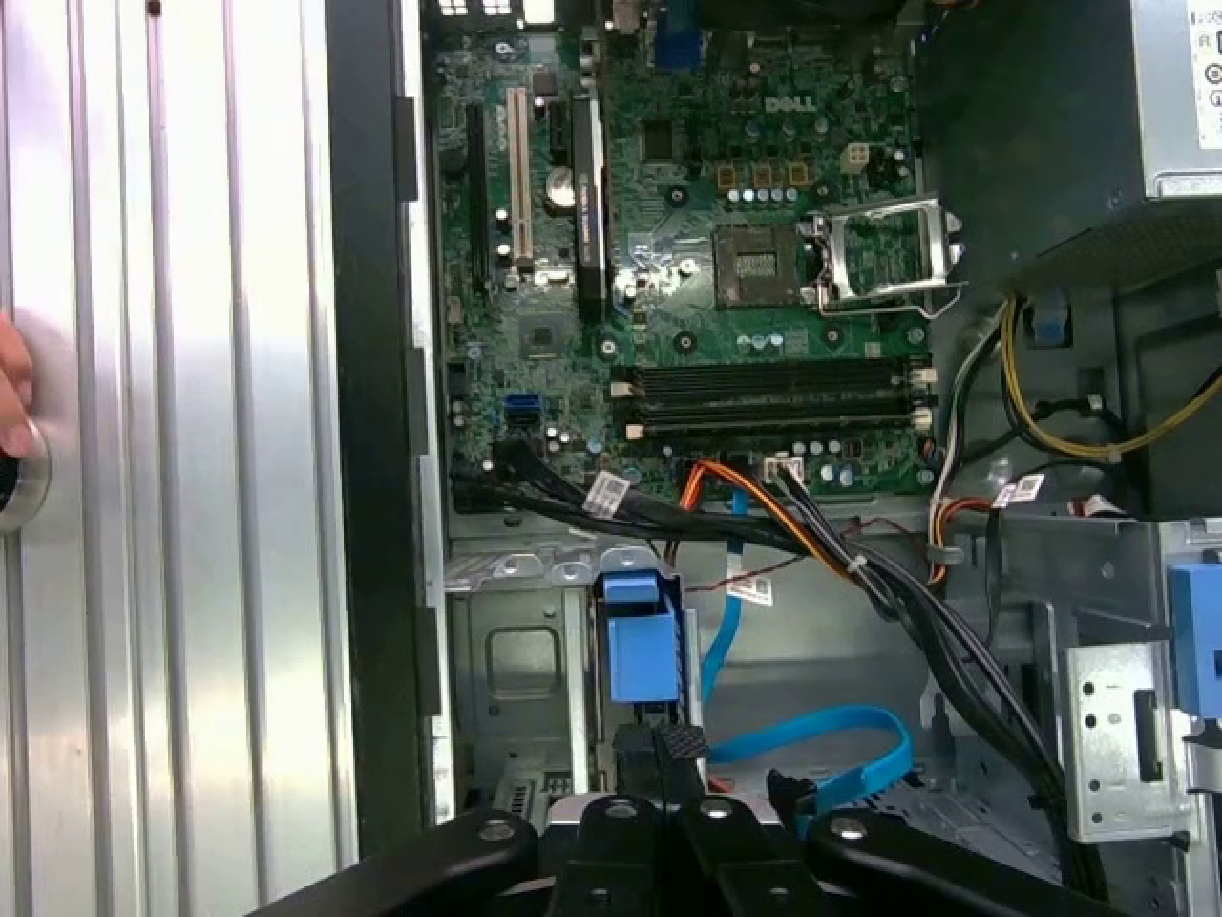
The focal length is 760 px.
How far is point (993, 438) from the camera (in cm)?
39.4
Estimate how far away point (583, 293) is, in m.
0.313
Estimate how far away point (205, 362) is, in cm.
39.2
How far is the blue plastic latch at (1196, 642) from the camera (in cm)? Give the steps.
Actual size ≈ 4.6 cm
Opposite edges: (1196, 564), (1196, 715)
Apparent size = 715 - 564 = 151 px
Depth = focal length × actual size / apparent size = 760 × 4.6 / 151 = 23.2 cm
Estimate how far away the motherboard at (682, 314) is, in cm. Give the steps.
Actual size ≈ 21.4 cm
Opposite edges: (679, 50), (685, 472)
Apparent size = √((685 - 679)² + (472 - 50)²) = 422 px
Depth = focal length × actual size / apparent size = 760 × 21.4 / 422 = 38.5 cm
